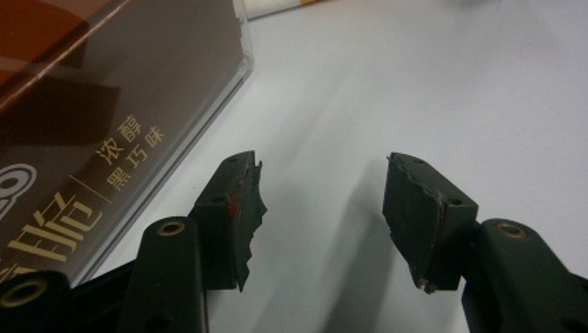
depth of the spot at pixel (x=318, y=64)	0.146 m
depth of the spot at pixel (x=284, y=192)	0.116 m
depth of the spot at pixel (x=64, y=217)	0.081 m
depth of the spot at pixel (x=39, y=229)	0.076 m
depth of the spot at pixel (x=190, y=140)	0.121 m
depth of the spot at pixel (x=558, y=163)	0.119 m
